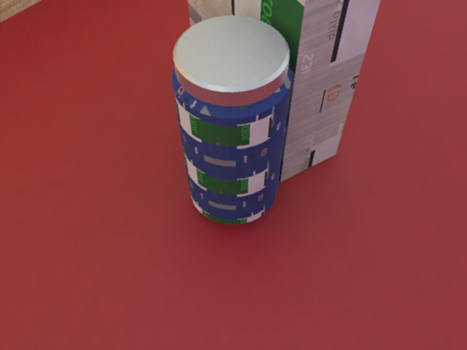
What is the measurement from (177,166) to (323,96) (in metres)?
0.149

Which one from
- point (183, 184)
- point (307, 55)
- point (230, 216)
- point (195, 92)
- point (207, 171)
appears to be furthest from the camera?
point (183, 184)

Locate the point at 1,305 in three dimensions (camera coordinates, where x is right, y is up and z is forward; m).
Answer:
(-0.172, -0.097, 0.327)

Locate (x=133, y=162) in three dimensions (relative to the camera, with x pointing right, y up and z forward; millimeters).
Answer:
(-92, 11, 404)

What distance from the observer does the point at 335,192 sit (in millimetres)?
383

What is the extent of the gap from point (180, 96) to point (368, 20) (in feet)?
0.436

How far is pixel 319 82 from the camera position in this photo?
0.310 meters

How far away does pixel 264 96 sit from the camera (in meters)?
0.254

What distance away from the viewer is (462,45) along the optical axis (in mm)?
497

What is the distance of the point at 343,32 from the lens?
0.283m

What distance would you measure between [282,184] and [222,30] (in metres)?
0.160

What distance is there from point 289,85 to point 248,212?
0.116 meters

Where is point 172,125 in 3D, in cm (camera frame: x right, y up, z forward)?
(-6.0, 4.9, 43.1)

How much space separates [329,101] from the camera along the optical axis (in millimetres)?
335

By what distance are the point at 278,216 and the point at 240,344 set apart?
0.109m

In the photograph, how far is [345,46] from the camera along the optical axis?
295 mm

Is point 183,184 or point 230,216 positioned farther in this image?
point 183,184

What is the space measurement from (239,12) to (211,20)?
0.165 feet

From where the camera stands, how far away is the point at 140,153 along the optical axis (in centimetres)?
41.1

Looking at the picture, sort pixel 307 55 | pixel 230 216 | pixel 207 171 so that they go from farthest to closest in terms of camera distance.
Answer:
1. pixel 230 216
2. pixel 207 171
3. pixel 307 55

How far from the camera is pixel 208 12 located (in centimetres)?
37.2

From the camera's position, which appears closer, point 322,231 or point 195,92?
point 195,92

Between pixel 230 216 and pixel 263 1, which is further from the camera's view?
pixel 230 216
